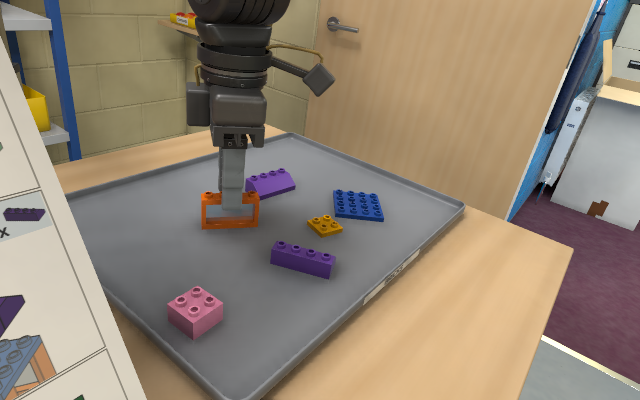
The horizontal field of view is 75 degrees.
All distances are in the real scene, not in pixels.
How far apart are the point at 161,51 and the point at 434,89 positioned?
1545 mm

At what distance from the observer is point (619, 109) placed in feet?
8.19

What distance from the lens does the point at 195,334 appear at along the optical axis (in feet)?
1.09

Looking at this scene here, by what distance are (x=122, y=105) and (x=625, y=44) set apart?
12.096ft

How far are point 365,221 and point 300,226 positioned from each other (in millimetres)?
88

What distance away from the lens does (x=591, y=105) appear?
8.989ft

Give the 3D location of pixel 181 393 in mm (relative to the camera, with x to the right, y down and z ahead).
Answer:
(-99, 138, 296)

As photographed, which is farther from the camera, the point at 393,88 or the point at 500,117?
the point at 393,88

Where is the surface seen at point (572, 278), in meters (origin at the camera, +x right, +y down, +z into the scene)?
(1.260, 0.392, 2.079)

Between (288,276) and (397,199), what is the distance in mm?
247

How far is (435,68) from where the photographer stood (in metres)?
1.43

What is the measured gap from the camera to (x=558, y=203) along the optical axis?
9.376 feet

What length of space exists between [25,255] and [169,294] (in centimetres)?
18.8

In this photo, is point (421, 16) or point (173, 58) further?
point (173, 58)

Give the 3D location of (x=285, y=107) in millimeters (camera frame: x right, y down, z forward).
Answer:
(-170, -456, 2052)

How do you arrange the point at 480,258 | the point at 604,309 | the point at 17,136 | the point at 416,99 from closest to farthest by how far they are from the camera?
1. the point at 17,136
2. the point at 480,258
3. the point at 416,99
4. the point at 604,309

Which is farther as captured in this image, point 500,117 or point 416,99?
point 416,99

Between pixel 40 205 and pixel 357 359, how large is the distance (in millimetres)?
254

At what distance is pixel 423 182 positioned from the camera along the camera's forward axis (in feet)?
5.26

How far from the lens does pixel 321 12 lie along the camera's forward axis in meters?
1.54

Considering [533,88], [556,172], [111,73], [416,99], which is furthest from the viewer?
[556,172]

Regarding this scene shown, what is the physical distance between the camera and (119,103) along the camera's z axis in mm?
2176

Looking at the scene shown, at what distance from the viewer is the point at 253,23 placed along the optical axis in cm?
38.0
